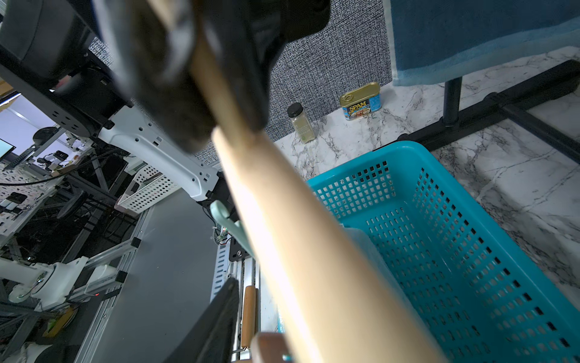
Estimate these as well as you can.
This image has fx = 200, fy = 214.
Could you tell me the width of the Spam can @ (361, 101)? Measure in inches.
roughly 2.6 in

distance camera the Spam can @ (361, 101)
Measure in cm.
Close to 52.6 cm.

